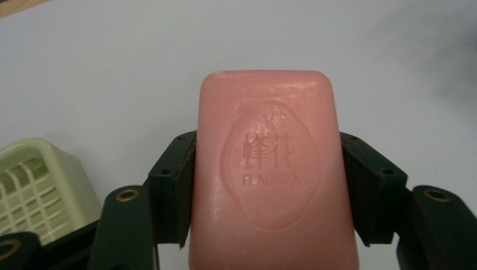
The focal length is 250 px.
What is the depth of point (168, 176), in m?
0.067
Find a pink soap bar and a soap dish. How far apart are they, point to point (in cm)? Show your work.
Pink soap bar: at (272, 222), depth ≈ 7.3 cm
Soap dish: at (48, 199), depth ≈ 16.2 cm
Offset across the image ≈ 13.8 cm
Depth offset = 16.2 - 7.3 = 8.9 cm
Straight-line distance = sqrt(offset across the image^2 + depth offset^2) = sqrt(13.8^2 + 8.9^2) = 16.4 cm
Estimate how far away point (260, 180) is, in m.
0.077
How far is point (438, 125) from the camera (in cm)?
20.9
